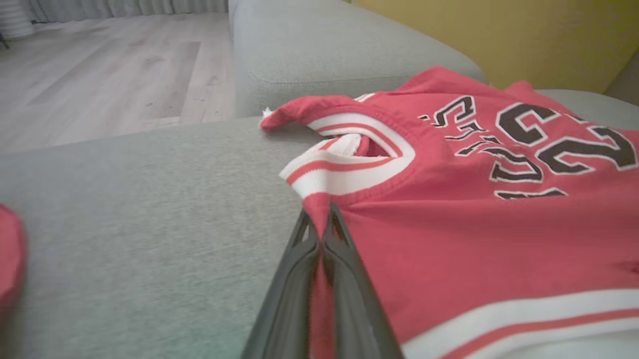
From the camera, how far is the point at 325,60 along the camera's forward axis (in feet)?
1.535

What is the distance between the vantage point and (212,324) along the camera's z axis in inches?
4.05

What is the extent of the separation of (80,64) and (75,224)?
78.12 inches

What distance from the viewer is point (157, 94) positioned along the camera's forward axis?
110.9 centimetres

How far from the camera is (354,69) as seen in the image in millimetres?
466

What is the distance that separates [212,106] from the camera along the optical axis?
41.15 inches

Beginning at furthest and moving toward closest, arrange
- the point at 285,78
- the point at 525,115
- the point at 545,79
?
the point at 545,79
the point at 285,78
the point at 525,115

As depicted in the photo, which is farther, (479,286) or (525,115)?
(525,115)

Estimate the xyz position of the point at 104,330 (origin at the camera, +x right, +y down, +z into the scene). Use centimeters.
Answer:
(-9.2, 6.0, 9.9)

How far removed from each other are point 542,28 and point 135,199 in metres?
0.733

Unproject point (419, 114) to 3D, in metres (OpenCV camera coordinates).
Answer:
(0.096, -0.073, 0.234)

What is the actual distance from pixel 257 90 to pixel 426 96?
0.316m

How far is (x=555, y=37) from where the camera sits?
0.458 metres

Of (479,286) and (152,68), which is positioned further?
(152,68)

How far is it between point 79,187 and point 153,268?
0.110m

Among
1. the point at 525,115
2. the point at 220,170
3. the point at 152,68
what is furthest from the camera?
the point at 152,68

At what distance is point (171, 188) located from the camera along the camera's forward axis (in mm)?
166

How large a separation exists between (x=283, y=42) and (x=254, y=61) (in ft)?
0.291

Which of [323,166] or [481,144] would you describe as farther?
[481,144]

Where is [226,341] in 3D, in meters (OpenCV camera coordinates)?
(-0.038, 0.062, 0.098)

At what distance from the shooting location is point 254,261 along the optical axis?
12.5 centimetres

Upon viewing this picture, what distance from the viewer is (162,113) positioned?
0.991 meters

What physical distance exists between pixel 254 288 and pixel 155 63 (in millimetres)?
1815
